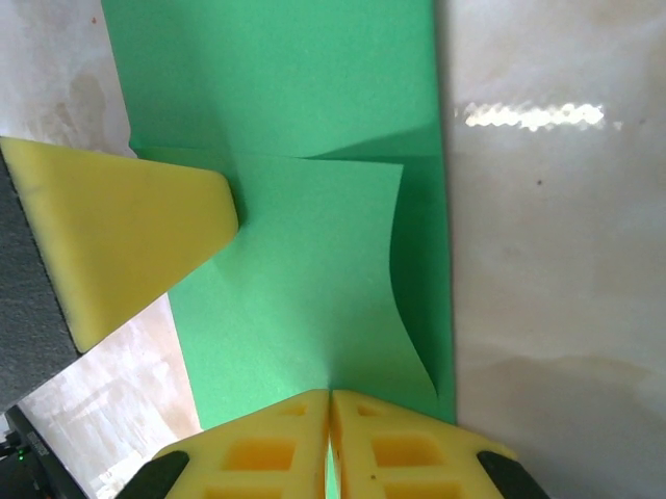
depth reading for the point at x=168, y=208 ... 7.4 cm
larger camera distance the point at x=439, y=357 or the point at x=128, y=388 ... the point at x=128, y=388
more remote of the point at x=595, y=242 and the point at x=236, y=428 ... the point at x=236, y=428
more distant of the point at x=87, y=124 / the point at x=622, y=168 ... the point at x=87, y=124
